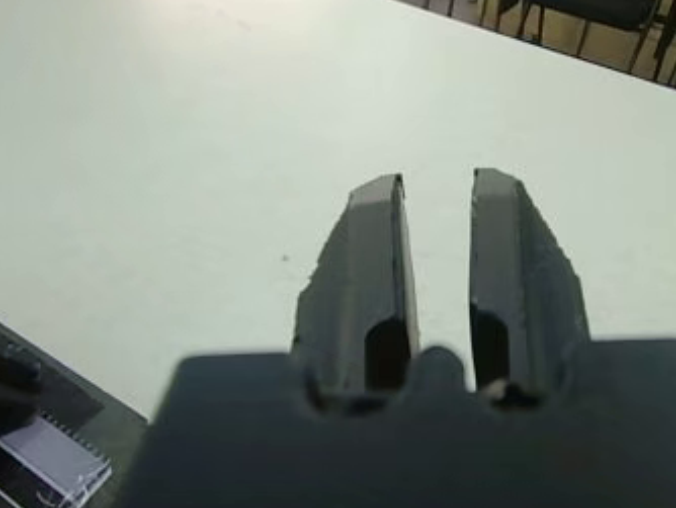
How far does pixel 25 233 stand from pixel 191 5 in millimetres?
378

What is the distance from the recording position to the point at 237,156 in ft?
1.235

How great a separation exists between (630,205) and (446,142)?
0.131m

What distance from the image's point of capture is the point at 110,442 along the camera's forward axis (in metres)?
0.195

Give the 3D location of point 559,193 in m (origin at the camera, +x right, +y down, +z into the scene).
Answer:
(0.139, -0.038, 0.362)

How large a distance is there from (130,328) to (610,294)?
0.219m

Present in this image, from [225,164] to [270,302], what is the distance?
0.123 meters

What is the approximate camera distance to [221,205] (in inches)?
13.21

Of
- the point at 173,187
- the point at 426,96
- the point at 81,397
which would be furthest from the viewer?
the point at 426,96

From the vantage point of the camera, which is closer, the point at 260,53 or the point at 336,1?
the point at 260,53

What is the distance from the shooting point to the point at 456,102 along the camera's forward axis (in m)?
0.461

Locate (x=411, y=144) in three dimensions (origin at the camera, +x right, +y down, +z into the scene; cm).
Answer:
(4.9, -7.4, 40.2)

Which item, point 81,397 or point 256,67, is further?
point 256,67

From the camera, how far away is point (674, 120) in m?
0.458

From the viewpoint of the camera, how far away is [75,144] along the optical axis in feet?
1.234

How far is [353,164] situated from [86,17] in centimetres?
32.1

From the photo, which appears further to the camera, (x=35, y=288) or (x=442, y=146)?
(x=442, y=146)

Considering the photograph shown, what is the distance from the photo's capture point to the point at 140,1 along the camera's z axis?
0.597 metres

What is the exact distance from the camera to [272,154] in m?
0.381

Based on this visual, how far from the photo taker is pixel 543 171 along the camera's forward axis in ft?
1.258

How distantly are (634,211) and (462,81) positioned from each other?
20.8 centimetres

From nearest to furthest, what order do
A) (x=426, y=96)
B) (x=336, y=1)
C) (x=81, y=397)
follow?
1. (x=81, y=397)
2. (x=426, y=96)
3. (x=336, y=1)

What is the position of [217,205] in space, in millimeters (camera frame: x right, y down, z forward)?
(-63, -26, 335)
